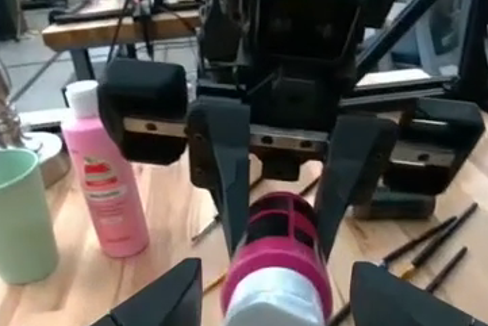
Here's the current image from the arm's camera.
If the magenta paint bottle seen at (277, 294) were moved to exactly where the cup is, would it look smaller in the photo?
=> Yes
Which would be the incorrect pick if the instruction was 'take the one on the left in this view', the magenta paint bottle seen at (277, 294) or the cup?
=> The magenta paint bottle
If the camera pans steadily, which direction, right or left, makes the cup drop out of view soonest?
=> Right
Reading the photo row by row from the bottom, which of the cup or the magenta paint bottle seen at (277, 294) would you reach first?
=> The magenta paint bottle
